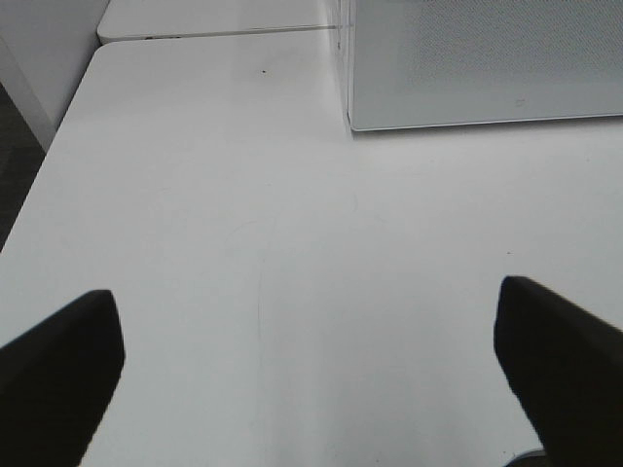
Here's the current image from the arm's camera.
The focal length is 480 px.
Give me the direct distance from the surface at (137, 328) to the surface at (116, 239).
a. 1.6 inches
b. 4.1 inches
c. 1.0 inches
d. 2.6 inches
b
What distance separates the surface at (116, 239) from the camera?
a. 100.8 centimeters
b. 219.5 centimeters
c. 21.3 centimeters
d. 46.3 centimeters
d
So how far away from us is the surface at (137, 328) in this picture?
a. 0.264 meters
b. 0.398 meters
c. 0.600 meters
b
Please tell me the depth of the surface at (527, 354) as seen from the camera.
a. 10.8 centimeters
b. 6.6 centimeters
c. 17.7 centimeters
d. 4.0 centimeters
a
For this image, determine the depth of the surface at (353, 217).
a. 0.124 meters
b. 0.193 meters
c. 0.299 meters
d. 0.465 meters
d
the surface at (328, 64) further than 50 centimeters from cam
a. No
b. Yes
b
